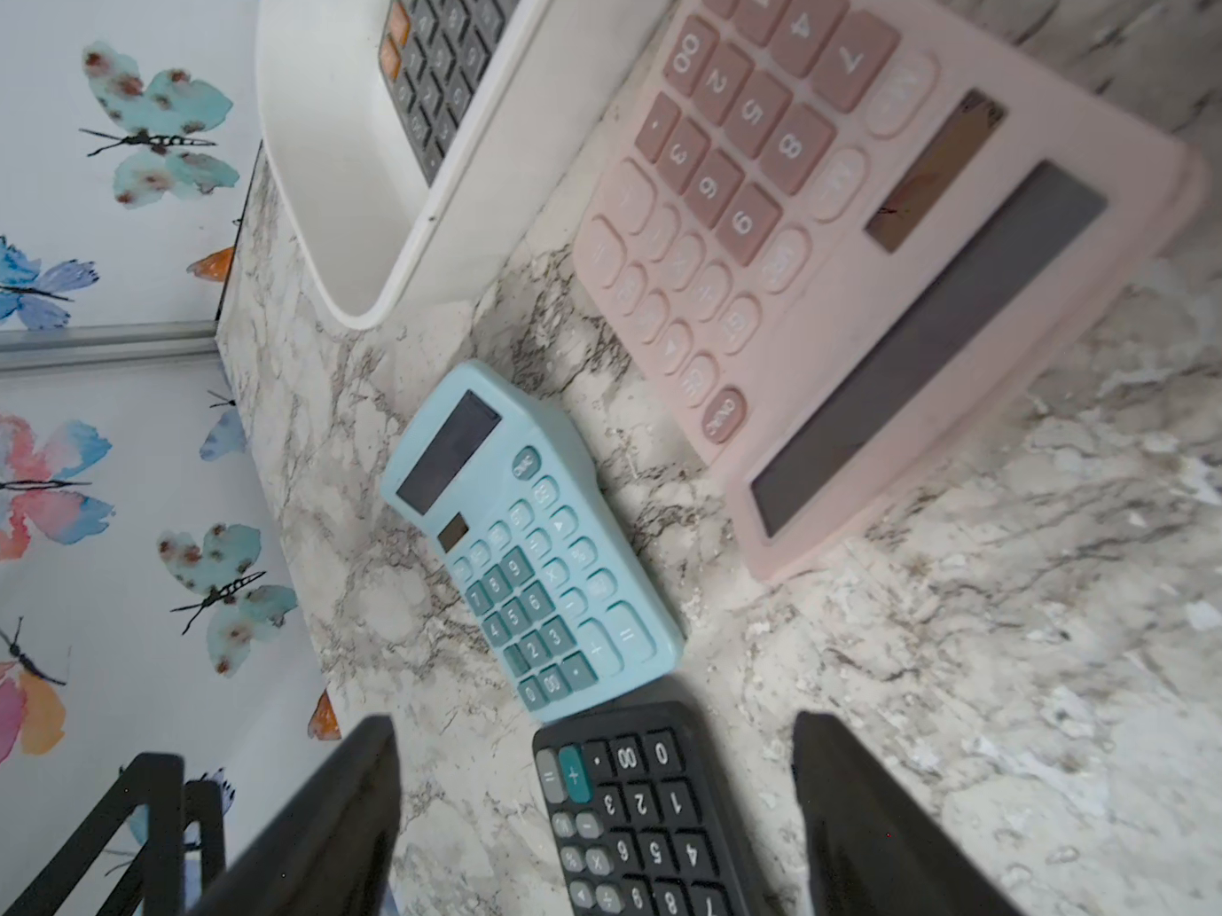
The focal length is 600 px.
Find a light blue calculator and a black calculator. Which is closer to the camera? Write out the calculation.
Light blue calculator: at (491, 466), depth: about 26.5 cm
Black calculator: at (657, 861), depth: about 23.9 cm
Compare the depths: 23.9 < 26.5
Closer: black calculator
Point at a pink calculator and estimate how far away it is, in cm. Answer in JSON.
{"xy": [875, 211], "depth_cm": 14.2}
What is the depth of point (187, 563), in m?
0.613
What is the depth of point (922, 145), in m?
0.133
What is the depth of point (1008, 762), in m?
0.163
